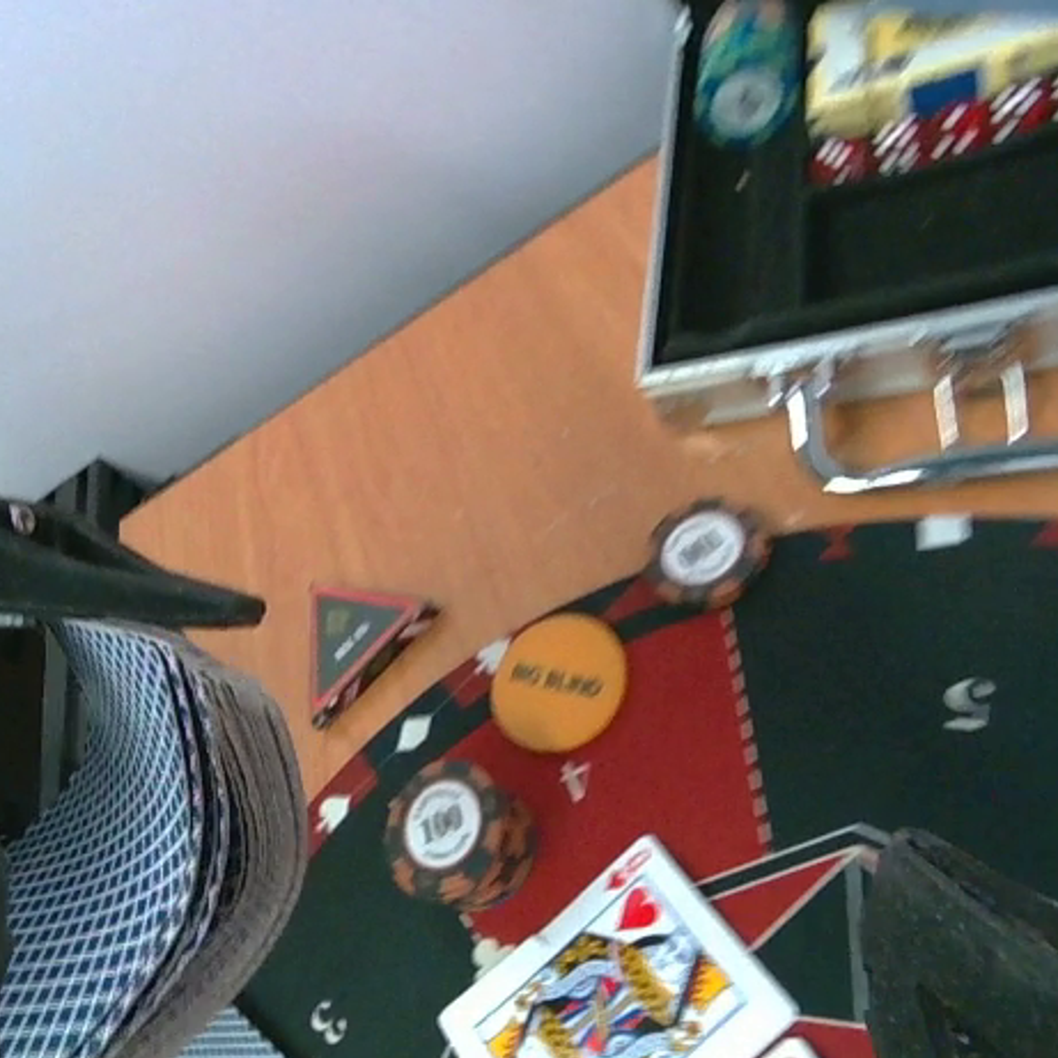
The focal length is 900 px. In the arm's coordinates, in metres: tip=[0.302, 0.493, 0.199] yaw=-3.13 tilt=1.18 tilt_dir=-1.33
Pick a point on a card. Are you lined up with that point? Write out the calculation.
Card: at (639, 999)
Where the gripper would land if lowered vertically: (810, 1050)
Gap right in the image ≈ -0.042 m
Gap up in the image ≈ 0.014 m
Image right, in the arm's axes = (cos(yaw), sin(yaw)) = (cos(-3.13), sin(-3.13)) = (-1.000, -0.012)
Image up, in the arm's axes = (-sin(yaw), cos(yaw)) = (0.012, -1.000)
Move = gap right × image right + gap up × image up = -0.042 × (-1.000, -0.012) + 0.014 × (0.012, -1.000) = (0.042, -0.013) m
New position = tip + move = (0.302, 0.493) + (0.042, -0.013) = (0.344, 0.480) m
Length of the move = √(0.042² + (-0.013)²) = 0.044 m
Lined up (within 0.02 m)? 0.044 ≥ 0.02, so no
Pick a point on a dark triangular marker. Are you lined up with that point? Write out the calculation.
Dark triangular marker: at (363, 629)
Where the gripper would land if lowered vertically: (810, 1050)
Gap right in the image ≈ -0.136 m
Gap up in the image ≈ 0.158 m
Image right, in the arm's axes = (cos(yaw), sin(yaw)) = (cos(-3.13), sin(-3.13)) = (-1.000, -0.012)
Image up, in the arm's axes = (-sin(yaw), cos(yaw)) = (0.012, -1.000)
Move = gap right × image right + gap up × image up = -0.136 × (-1.000, -0.012) + 0.158 × (0.012, -1.000) = (0.138, -0.156) m
New position = tip + move = (0.302, 0.493) + (0.138, -0.156) = (0.440, 0.337) m
Length of the move = √(0.138² + (-0.156)²) = 0.208 m
Lined up (within 0.02 m)? 0.208 ≥ 0.02, so no
